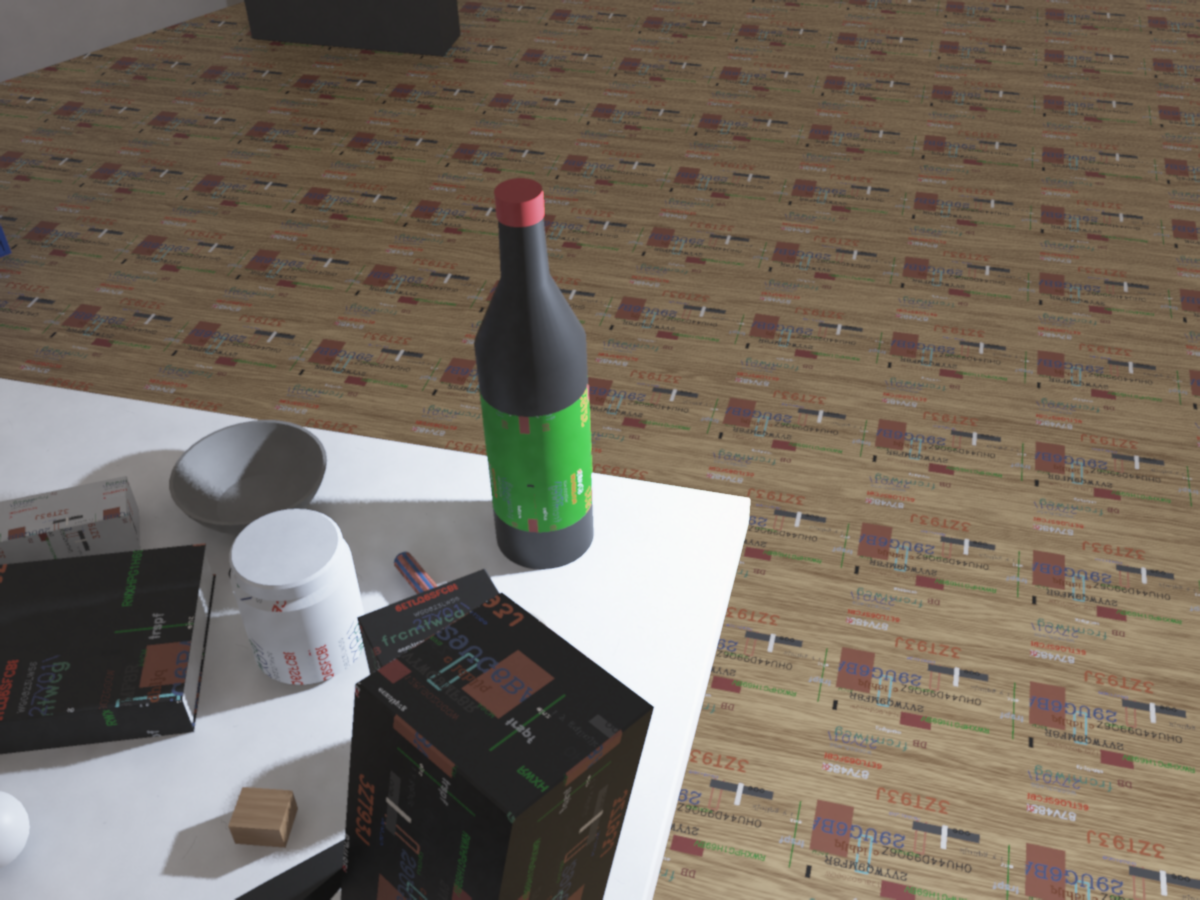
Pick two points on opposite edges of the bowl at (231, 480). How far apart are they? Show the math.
Physical span ≈ 12.0 cm
Edge pixels: (175, 502), (323, 445)
Apparent span = √((323 − 175)² + (502 − 445)²) = 159 px
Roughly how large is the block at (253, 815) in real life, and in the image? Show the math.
Physical span ≈ 3.8 cm
Edge pixels: (232, 814), (294, 819)
Apparent span = √((294 − 232)² + (819 − 814)²) = 62 px
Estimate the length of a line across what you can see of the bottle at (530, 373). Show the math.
Physical span ≈ 7.3 cm
Edge pixels: (478, 377), (586, 370)
Apparent span = √((586 − 478)² + (377 − 370)²) = 108 px
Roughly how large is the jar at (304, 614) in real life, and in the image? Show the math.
Physical span ≈ 11.9 cm
Edge pixels: (273, 513), (325, 679)
Apparent span = √((325 − 273)² + (679 − 513)²) = 174 px
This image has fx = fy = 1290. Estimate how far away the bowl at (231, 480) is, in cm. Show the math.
Distance = focal length × physical span / apparent span = 1290 × 12.0 / 159 = 97.4 cm
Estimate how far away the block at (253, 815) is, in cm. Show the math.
Distance = focal length × physical span / apparent span = 1290 × 3.8 / 62 = 79.1 cm
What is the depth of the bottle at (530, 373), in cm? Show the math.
Distance = focal length × physical span / apparent span = 1290 × 7.3 / 108 = 87.2 cm
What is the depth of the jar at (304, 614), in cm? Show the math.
Distance = focal length × physical span / apparent span = 1290 × 11.9 / 174 = 88.2 cm
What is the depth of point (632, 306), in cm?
238.9
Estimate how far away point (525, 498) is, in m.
0.920
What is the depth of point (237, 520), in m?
1.011
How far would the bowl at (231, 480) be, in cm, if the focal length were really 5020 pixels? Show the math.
Distance = focal length × physical span / apparent span = 5020 × 12.0 / 159 = 378.9 cm
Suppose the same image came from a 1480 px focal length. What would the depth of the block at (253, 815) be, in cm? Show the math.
Distance = focal length × physical span / apparent span = 1480 × 3.8 / 62 = 90.7 cm
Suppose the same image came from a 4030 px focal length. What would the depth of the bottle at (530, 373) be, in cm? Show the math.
Distance = focal length × physical span / apparent span = 4030 × 7.3 / 108 = 272.4 cm
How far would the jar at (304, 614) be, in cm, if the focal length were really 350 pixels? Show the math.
Distance = focal length × physical span / apparent span = 350 × 11.9 / 174 = 23.9 cm
